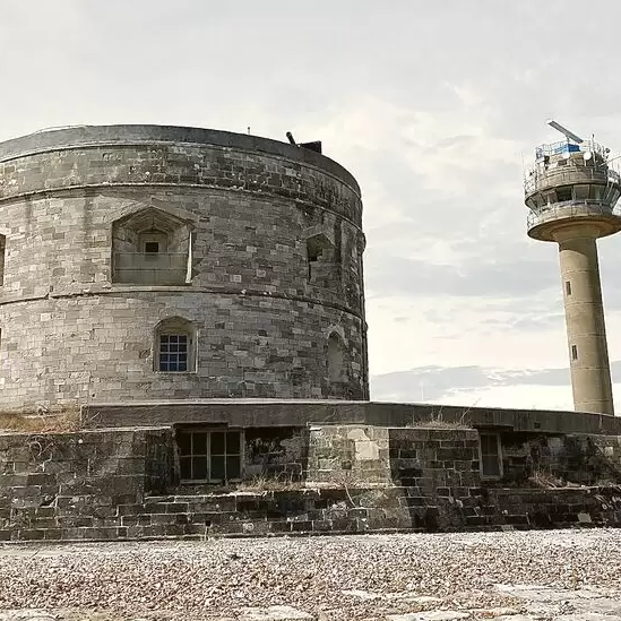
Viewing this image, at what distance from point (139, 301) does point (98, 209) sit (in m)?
2.36

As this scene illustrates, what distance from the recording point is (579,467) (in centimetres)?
1897

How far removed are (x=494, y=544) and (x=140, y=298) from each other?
416 inches

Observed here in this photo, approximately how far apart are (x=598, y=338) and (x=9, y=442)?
19729mm

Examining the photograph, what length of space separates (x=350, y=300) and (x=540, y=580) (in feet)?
46.8

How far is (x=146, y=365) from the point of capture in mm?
19875

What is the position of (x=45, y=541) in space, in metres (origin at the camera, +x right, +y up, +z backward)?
(-4.14, -3.60, -14.14)

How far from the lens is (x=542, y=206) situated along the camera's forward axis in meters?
29.9

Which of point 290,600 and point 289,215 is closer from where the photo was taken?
point 290,600

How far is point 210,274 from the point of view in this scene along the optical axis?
20.6 metres

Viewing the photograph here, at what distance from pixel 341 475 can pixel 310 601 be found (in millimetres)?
7630

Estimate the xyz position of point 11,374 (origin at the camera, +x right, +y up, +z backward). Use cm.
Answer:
(-676, -145, -2026)

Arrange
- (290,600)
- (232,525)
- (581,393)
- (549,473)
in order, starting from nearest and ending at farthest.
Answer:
(290,600)
(232,525)
(549,473)
(581,393)

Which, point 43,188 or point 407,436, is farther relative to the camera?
point 43,188

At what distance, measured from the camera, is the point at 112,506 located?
14415 millimetres

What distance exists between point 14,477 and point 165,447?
2471 millimetres

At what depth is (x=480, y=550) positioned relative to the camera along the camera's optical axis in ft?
38.4

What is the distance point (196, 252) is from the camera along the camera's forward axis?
2056cm

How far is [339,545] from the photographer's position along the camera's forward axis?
12.5 metres

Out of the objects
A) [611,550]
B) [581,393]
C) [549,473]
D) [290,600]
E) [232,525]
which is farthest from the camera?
[581,393]

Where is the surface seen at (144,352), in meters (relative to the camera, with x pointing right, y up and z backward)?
(-3.70, -0.93, -19.95)

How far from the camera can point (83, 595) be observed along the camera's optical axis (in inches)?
335

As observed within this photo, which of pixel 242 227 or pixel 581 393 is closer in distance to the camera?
pixel 242 227
